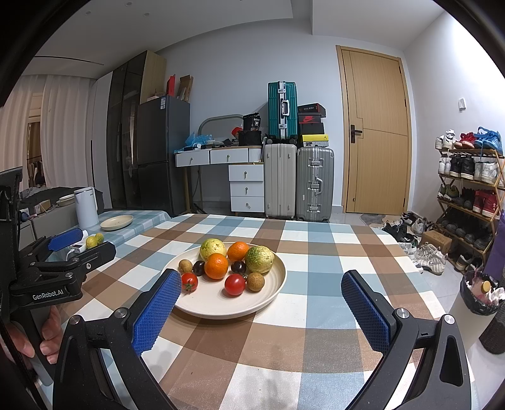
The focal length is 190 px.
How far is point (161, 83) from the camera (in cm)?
201.6
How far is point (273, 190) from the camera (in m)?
1.819
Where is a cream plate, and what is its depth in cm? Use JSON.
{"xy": [113, 224], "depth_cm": 79.2}
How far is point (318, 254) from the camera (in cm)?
37.7
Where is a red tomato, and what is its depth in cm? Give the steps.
Position in the image: (234, 284)
Opposite edges: (227, 292), (242, 276)
Size in pixels = √((242 - 227)² + (292 - 276)²) = 22 px
Real size ≈ 3.0 cm
Depth = focal length × real size / size in pixels = 190 × 3.0 / 22 = 25.9 cm
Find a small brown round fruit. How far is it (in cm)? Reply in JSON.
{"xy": [255, 279], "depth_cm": 26.4}
